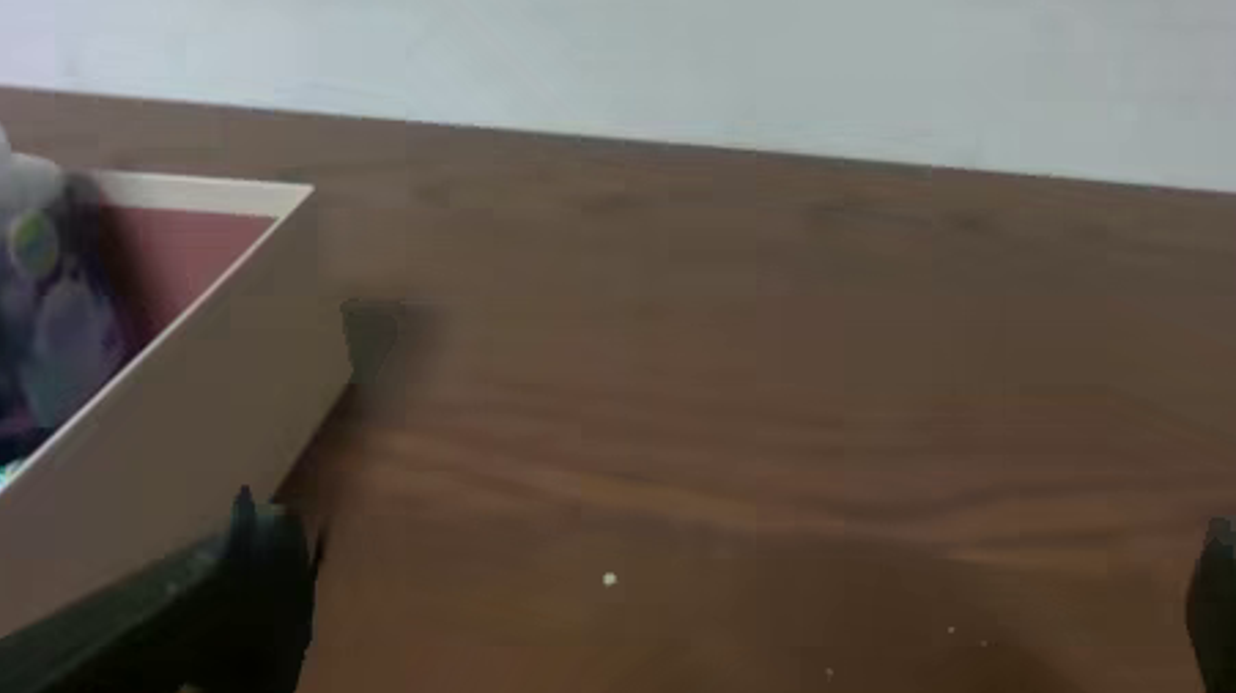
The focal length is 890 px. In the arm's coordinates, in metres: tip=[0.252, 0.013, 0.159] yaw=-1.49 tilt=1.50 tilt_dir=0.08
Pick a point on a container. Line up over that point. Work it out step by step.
Container: at (168, 428)
Spot straight below the gripper: below the image
Error right in the image: about -0.171 m
Error up in the image: about 0.136 m
Image right, in the arm's axes = (cos(yaw), sin(yaw)) = (cos(-1.49), sin(-1.49)) = (0.081, -0.997)
Image up, in the arm's axes = (-sin(yaw), cos(yaw)) = (0.997, 0.081)
Move = error right * image right + error up * image up = -0.171 * (0.081, -0.997) + 0.136 * (0.997, 0.081) = (0.122, 0.182) m
New position = tip + move = (0.252, 0.013) + (0.122, 0.182) = (0.374, 0.195) m
Distance to move = sqrt(0.122^2 + 0.182^2) = 0.219 m
Lined up before the move (within 0.02 m)? 0.219 >= 0.02, so no
